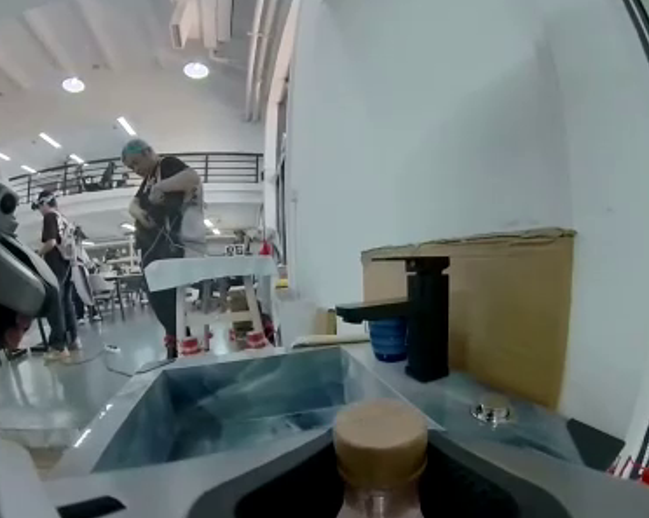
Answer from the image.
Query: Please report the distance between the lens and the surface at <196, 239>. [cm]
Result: 172.3cm from the camera.
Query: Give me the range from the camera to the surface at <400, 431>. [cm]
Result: It's about 6.9cm away.
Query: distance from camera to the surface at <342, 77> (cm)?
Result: Roughly 108.2cm.
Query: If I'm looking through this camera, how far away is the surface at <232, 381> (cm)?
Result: Roughly 45.7cm.
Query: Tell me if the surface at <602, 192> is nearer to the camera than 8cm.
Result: No.
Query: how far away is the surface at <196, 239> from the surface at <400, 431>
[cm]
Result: Approximately 187.2cm.
